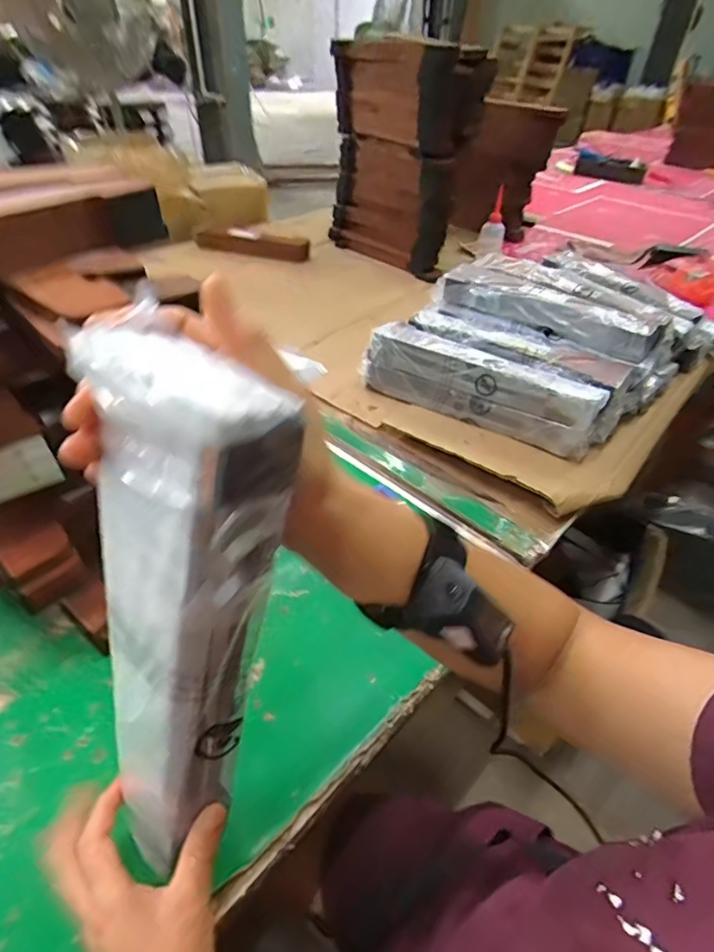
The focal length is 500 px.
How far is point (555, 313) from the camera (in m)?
0.829
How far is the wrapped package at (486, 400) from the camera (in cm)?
79.5
